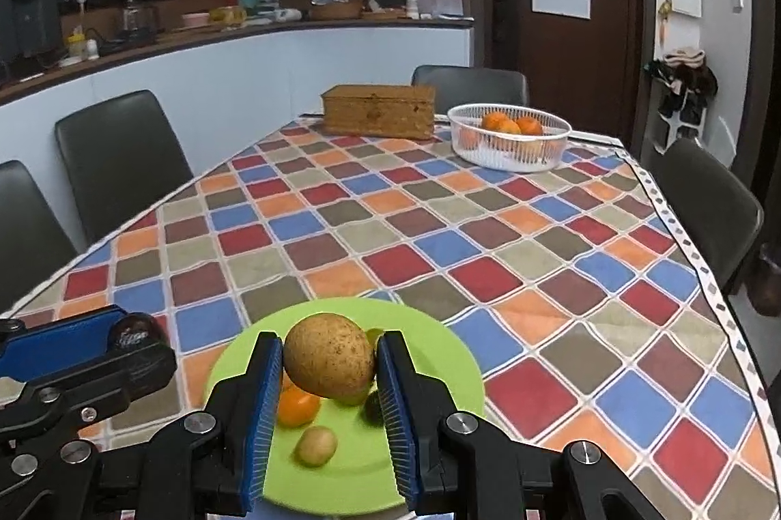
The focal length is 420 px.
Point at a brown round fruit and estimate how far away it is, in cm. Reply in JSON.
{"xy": [328, 352], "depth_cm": 10.9}
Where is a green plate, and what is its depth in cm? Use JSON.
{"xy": [355, 482], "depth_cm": 24.0}
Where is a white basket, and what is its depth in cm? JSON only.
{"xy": [487, 149], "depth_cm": 71.2}
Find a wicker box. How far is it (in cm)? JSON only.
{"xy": [355, 109], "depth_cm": 91.0}
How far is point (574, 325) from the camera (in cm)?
36.4
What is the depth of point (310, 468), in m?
0.26
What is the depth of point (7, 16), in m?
0.92
